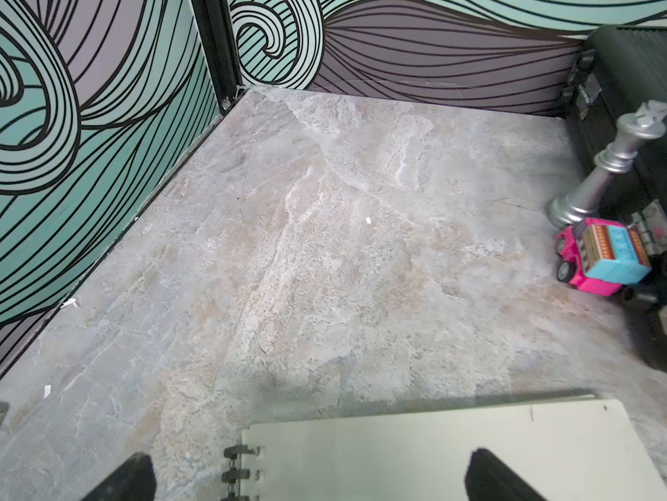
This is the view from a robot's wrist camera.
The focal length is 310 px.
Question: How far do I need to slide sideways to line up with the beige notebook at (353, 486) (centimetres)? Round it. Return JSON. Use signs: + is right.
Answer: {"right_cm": 2}

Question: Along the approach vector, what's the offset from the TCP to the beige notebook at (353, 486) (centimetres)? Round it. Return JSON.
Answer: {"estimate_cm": 3}

